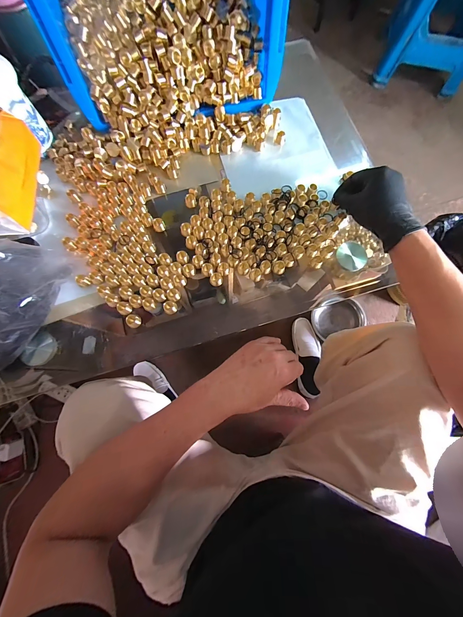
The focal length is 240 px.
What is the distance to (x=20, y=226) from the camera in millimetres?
344

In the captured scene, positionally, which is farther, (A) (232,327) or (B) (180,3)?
(A) (232,327)

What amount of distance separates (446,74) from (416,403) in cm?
153.9

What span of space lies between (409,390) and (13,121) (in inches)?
26.96

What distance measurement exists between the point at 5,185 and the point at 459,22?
1.981 metres

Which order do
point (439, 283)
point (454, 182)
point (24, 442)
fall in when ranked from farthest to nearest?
point (454, 182), point (24, 442), point (439, 283)

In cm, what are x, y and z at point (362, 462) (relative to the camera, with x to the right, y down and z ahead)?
(21.1, 24.8, 38.8)

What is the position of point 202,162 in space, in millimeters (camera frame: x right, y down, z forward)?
(-57, -292, 484)

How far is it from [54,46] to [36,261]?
32.1 cm

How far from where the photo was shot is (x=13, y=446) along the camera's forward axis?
0.705 meters

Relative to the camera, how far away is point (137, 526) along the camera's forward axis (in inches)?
13.39

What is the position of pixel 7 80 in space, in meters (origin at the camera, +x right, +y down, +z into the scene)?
(-0.336, -0.342, 0.362)

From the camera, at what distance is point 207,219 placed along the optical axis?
0.422 meters

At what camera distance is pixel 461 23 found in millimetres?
1136

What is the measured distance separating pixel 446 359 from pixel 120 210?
0.548 metres

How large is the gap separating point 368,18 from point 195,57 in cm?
168.7

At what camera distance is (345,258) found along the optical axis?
0.432 meters

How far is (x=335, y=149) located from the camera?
481mm

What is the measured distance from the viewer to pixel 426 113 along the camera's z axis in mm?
1152

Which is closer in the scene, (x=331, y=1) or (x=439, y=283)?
(x=439, y=283)

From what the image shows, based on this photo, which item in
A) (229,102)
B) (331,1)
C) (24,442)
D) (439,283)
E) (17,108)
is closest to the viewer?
(439,283)

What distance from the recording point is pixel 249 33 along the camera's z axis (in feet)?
1.386

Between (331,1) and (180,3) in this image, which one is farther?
(331,1)
